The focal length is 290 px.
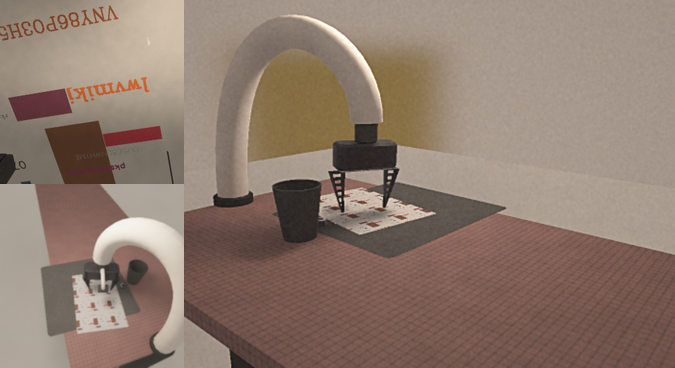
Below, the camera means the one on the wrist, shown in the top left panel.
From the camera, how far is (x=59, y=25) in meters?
0.089

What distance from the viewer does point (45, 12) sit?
0.088 metres

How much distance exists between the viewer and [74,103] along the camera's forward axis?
0.096 metres

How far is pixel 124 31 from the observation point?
85mm
